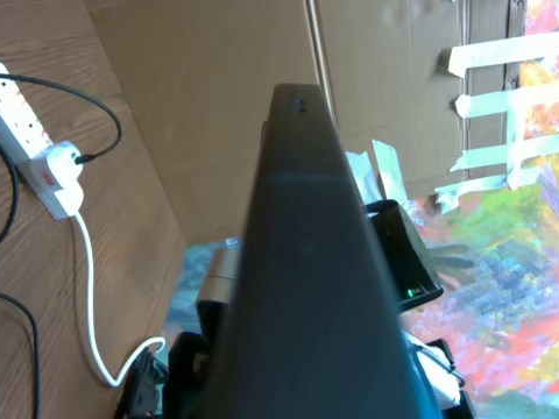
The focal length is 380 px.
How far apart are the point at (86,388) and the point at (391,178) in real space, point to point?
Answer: Around 0.788 m.
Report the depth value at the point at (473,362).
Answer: Around 1.374 m.
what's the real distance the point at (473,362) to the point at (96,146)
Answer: Around 1.414 m.
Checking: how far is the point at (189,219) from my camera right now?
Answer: Around 0.996 m.
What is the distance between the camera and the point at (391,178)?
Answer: Around 0.969 m.
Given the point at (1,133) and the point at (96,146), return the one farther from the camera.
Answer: The point at (96,146).
